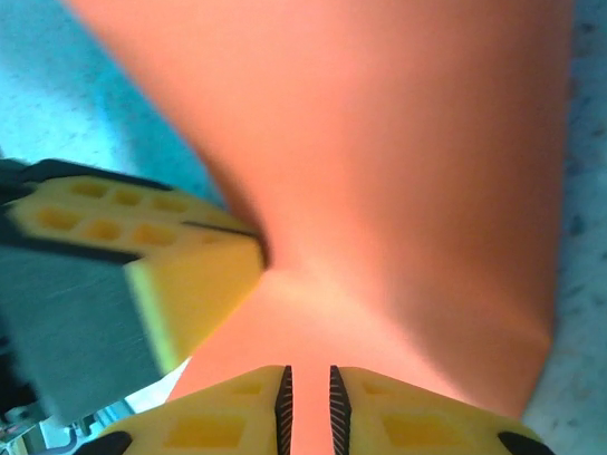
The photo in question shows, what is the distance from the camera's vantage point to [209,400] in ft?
0.24

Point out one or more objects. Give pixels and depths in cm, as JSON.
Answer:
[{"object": "orange paper", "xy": [393, 153], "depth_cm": 9.0}]

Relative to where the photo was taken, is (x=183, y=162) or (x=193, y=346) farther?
(x=183, y=162)

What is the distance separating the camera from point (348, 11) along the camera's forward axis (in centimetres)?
8.8

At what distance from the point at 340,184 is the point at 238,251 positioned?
0.117 ft

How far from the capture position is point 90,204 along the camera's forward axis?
11.8 cm

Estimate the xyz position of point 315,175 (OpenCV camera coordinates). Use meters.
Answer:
(0.003, -0.013, 0.108)

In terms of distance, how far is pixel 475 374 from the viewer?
0.09 meters

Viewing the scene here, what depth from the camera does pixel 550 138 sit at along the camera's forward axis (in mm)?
68

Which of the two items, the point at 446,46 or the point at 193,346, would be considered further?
the point at 193,346

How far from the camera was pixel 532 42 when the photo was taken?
0.07 metres

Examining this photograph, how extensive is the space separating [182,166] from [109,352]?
0.07m

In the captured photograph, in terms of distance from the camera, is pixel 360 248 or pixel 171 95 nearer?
pixel 360 248

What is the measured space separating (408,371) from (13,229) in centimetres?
9.7

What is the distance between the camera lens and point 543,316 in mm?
76

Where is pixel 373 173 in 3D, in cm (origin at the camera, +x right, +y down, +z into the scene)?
(1.5, -1.2, 9.5)

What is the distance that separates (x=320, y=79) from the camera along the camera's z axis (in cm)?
9.8

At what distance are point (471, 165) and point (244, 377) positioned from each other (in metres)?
0.06
